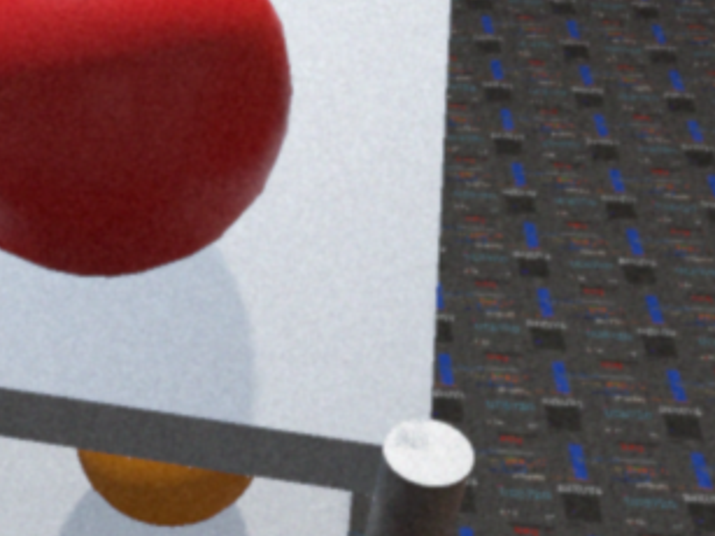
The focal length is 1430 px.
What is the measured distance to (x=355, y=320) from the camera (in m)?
0.292

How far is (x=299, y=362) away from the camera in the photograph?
281 mm

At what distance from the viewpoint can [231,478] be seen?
0.479 m

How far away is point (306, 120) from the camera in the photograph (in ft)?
1.133
